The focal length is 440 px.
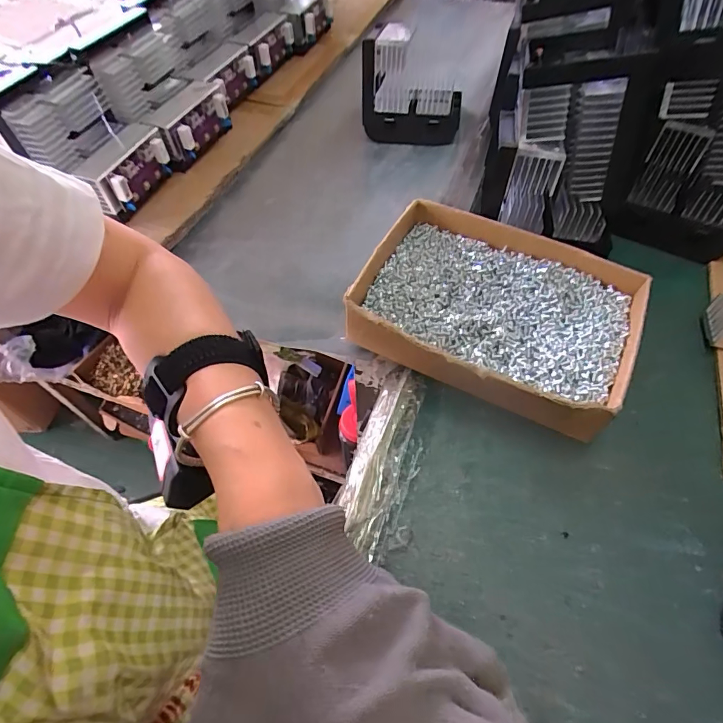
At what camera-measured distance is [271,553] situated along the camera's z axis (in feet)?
0.535

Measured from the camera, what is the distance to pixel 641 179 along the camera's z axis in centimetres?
39.9

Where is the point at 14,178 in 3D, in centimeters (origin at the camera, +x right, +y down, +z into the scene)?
(-14.8, -7.8, 18.6)

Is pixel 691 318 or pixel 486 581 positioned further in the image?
pixel 691 318

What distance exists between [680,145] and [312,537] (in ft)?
1.432

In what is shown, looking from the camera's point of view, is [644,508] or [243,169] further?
[243,169]

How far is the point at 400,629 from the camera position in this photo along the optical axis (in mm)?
161

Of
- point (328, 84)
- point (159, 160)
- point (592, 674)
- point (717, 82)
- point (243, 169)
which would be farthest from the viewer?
point (328, 84)

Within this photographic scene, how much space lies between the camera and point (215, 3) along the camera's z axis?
23.45 inches

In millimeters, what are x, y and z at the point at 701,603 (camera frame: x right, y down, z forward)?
(204, 145, 262)

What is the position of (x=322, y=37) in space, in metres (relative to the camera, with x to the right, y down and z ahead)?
(-0.059, -0.499, 0.673)

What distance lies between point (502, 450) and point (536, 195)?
0.706 feet

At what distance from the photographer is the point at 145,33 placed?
1.683ft

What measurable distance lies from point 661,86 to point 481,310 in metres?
0.227

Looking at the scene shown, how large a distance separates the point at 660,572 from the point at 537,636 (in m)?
0.091

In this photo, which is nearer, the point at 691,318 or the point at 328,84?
the point at 691,318

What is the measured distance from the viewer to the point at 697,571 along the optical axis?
0.273m

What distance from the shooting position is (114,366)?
81.4 centimetres

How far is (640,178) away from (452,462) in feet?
1.043

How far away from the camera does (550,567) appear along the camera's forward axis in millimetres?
276

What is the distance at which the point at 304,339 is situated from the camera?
1.245ft

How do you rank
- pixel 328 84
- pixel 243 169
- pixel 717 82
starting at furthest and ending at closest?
pixel 328 84 → pixel 243 169 → pixel 717 82

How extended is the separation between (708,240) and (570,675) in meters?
0.387
